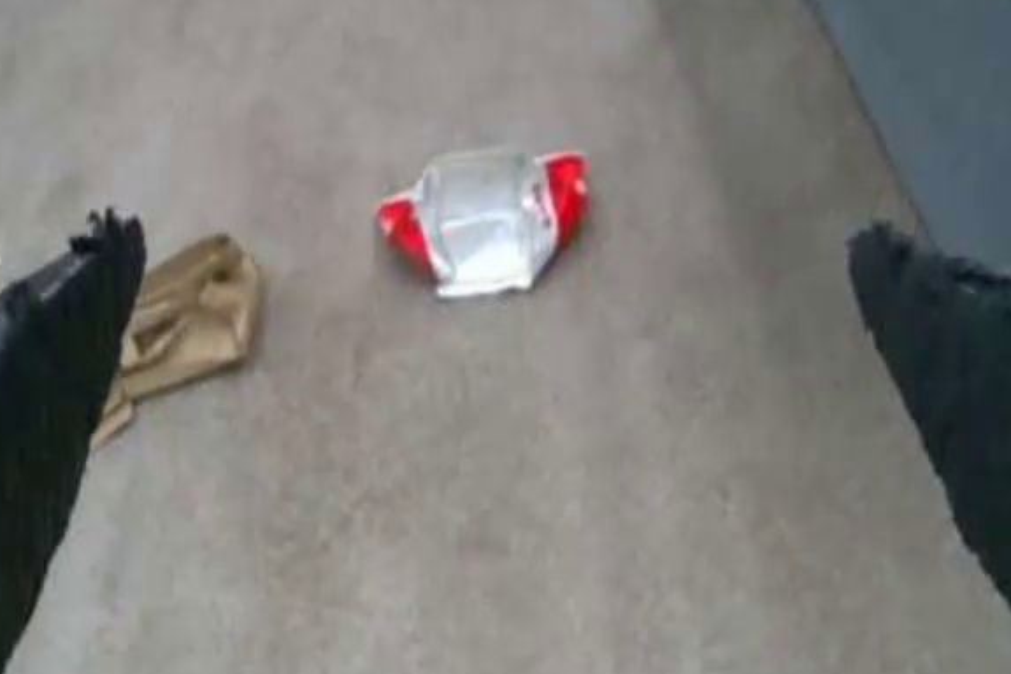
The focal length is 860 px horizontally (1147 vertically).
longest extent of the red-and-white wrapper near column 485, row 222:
15 cm.
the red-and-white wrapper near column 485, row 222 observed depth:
62 cm.
